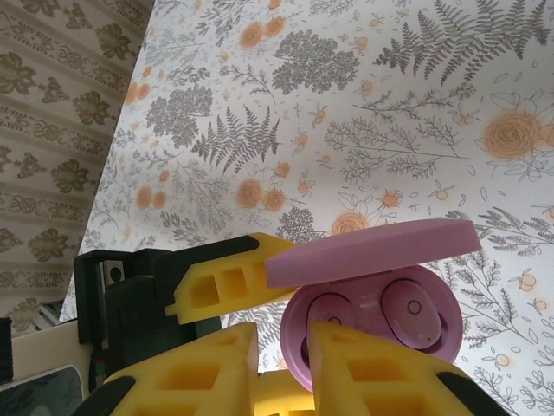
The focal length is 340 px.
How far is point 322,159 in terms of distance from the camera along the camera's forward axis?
0.398 m

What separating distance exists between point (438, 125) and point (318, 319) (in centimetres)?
29.7

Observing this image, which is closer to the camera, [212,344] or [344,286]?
[212,344]

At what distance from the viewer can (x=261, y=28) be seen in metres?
0.487

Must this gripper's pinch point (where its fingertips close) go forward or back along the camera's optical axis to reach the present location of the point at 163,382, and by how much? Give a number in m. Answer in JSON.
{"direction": "back", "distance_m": 0.030}

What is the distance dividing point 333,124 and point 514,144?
0.597 feet

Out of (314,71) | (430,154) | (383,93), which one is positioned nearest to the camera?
(430,154)

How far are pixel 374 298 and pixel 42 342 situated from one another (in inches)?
4.38

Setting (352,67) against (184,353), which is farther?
(352,67)

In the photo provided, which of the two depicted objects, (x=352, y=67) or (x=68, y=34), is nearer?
(x=352, y=67)

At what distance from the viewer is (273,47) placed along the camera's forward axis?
1.536 feet

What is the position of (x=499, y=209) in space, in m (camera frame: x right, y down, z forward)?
(0.195, 0.001, 0.297)

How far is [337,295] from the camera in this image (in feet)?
0.352

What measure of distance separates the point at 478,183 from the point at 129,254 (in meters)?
0.300

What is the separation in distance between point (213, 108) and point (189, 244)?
206mm

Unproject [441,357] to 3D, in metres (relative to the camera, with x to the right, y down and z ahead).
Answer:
(0.051, 0.047, 0.105)

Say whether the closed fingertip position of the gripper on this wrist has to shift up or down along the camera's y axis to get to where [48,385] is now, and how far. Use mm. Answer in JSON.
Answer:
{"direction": "down", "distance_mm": 23}

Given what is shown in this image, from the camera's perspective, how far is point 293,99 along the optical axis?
436 millimetres

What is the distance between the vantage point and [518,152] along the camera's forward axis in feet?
0.973

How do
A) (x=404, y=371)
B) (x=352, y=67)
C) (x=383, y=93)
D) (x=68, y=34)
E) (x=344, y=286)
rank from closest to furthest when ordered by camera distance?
(x=404, y=371), (x=344, y=286), (x=383, y=93), (x=352, y=67), (x=68, y=34)

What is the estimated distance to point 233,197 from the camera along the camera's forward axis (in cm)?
45.9

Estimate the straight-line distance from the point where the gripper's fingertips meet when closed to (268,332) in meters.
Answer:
0.322

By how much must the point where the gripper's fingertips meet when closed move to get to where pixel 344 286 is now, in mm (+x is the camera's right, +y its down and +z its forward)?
(20, -10, 15)

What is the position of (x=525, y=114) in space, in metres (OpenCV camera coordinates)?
(0.220, -0.083, 0.299)

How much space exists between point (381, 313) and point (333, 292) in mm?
16

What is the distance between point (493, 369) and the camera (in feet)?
0.916

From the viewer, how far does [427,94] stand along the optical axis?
34.7 centimetres
